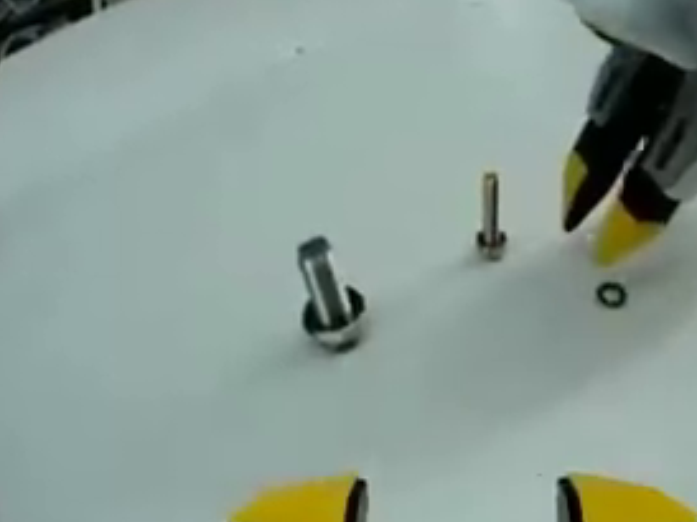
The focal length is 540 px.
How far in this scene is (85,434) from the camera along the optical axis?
291 mm

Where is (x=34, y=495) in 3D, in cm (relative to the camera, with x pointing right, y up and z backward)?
(-19.9, -14.0, -26.6)

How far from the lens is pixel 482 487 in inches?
9.19

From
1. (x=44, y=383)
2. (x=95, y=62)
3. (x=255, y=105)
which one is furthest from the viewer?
(x=95, y=62)

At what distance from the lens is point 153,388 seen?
0.31 m

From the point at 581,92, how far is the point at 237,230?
326 mm

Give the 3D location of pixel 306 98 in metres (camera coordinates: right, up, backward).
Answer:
(-0.044, 0.157, -0.507)

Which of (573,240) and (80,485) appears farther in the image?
(573,240)

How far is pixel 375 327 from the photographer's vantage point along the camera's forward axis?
31.0 cm

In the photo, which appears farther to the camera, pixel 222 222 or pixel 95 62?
pixel 95 62

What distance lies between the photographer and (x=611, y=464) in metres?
0.23

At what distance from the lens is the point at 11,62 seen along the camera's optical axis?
87.3 cm

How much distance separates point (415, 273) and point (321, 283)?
0.264ft

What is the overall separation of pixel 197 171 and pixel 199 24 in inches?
16.09

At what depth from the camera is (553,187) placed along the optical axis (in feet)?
1.19

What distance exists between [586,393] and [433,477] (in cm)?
9.0

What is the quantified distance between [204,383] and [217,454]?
0.05m

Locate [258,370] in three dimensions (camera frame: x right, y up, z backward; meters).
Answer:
(-0.053, -0.062, -0.304)

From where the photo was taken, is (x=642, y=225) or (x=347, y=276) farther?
(x=347, y=276)

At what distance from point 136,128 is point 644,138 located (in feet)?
1.59

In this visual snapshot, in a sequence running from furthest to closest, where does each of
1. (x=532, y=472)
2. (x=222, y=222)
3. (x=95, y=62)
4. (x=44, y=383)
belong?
(x=95, y=62)
(x=222, y=222)
(x=44, y=383)
(x=532, y=472)

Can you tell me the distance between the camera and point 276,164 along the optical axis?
0.44m

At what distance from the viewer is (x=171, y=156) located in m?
0.48
